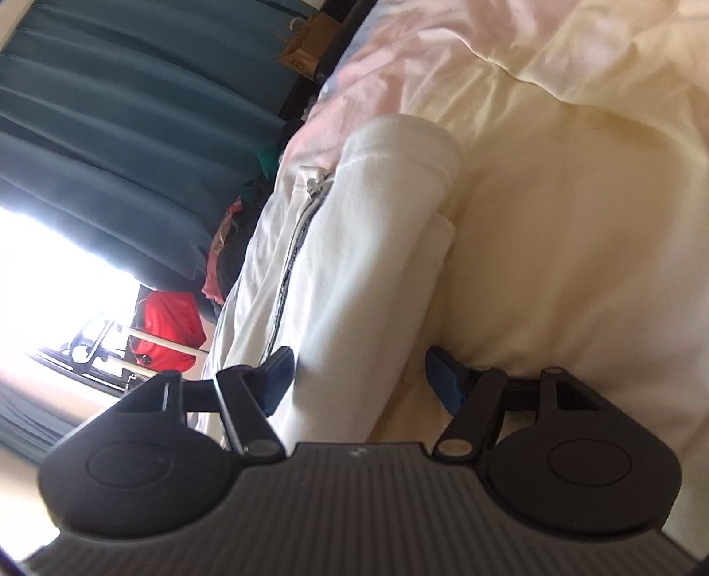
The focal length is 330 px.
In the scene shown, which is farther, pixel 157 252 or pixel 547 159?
pixel 157 252

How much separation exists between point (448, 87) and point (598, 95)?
0.118 metres

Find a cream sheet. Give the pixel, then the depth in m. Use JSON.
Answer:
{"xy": [576, 221], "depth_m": 0.102}

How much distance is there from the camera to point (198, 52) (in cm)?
117.2

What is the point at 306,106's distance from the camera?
1396mm

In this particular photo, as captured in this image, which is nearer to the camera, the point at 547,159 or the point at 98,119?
the point at 547,159

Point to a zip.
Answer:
(297,239)

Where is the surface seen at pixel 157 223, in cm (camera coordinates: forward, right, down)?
(125.3, -89.8, -22.7)

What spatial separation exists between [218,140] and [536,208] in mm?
1514

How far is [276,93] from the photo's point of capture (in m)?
1.377

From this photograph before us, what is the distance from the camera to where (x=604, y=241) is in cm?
9.0

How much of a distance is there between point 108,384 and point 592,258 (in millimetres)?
2146

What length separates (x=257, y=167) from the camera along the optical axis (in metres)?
1.416

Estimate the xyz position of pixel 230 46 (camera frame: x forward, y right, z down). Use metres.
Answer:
(1.230, -0.635, -1.109)

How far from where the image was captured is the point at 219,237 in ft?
4.220

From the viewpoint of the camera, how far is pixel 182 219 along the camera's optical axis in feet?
4.252

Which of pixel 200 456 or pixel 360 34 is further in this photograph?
pixel 360 34

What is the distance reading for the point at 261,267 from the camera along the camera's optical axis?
39.2 cm
